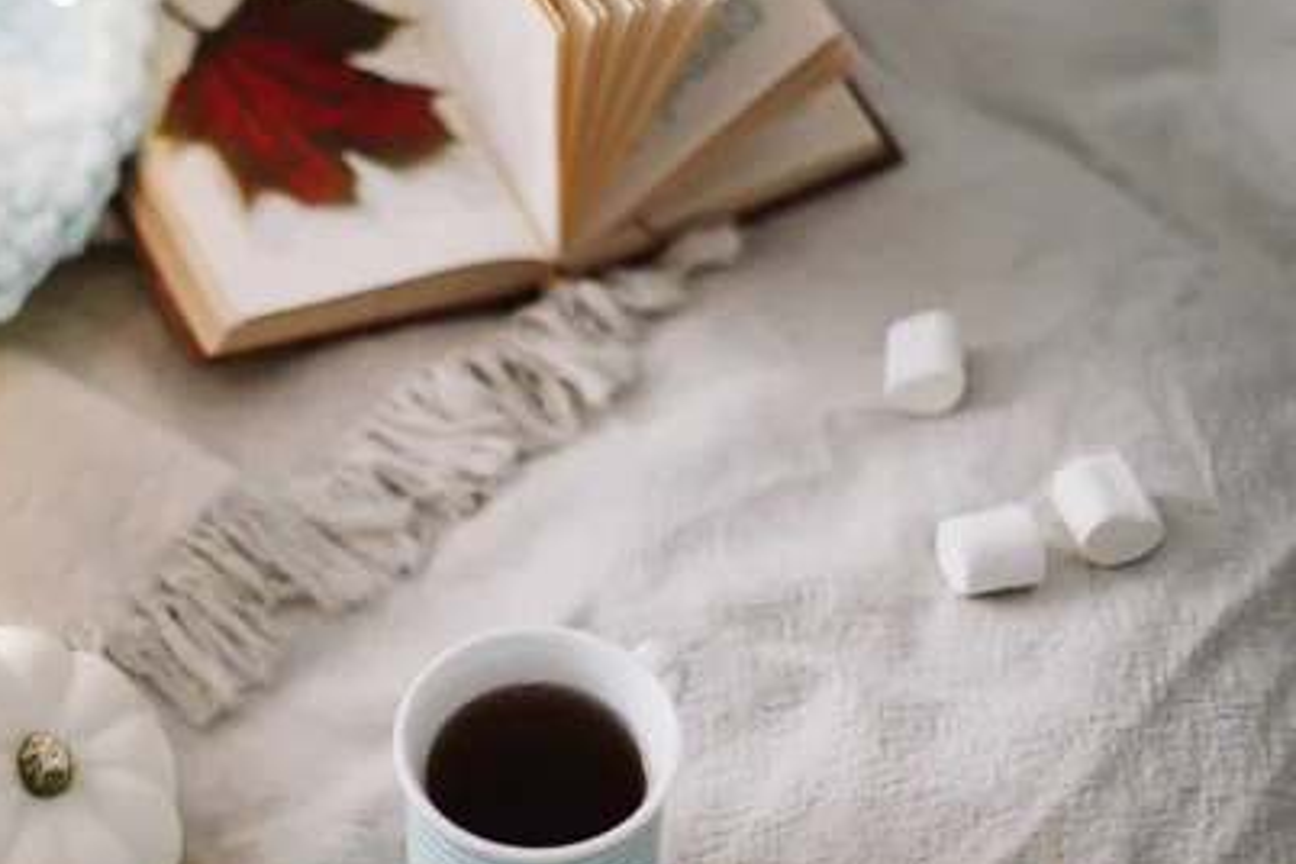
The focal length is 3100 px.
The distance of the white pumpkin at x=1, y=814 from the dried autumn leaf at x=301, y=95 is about 0.30 m.
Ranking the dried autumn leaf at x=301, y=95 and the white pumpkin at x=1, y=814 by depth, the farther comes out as the dried autumn leaf.
